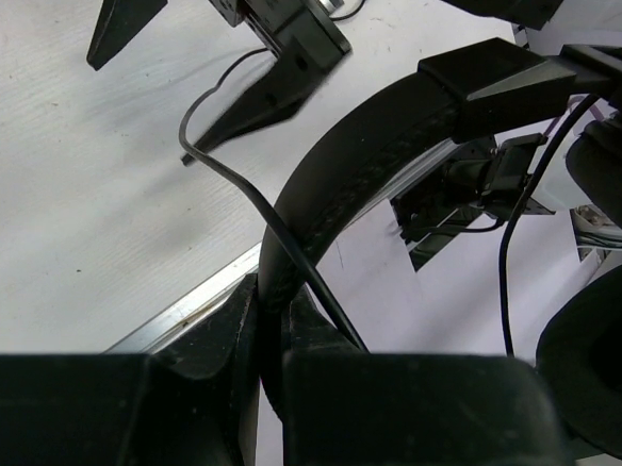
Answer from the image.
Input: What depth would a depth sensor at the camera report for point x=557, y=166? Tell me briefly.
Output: Approximately 40.3 cm.
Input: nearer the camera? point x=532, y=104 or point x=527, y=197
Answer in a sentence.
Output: Point x=532, y=104 is closer.
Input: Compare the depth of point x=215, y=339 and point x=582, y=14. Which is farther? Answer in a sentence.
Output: I'd go with point x=582, y=14.
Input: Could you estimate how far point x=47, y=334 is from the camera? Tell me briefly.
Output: Somewhere near 34.7 cm.
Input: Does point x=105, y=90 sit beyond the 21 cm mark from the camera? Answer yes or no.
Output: yes
